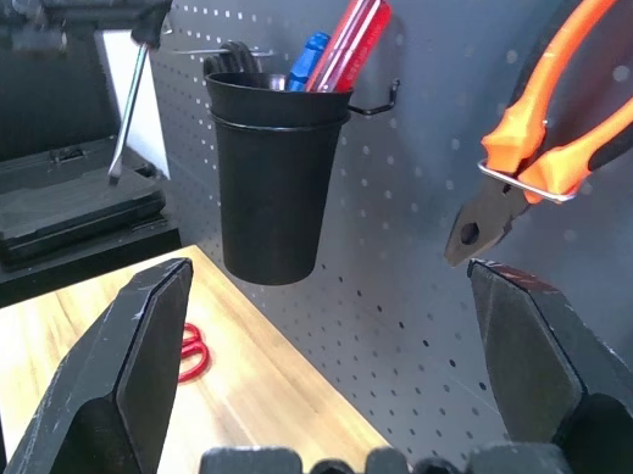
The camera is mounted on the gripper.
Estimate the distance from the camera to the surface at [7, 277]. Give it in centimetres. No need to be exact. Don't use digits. eighty-four centimetres
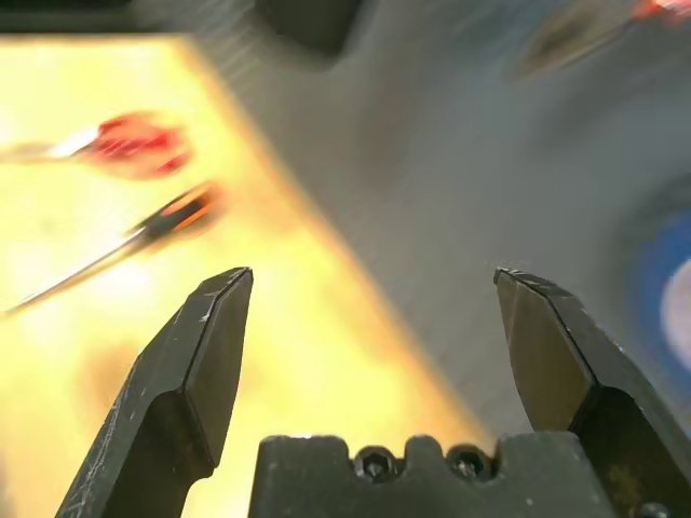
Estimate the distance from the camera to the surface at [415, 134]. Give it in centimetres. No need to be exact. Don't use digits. twenty-nine centimetres
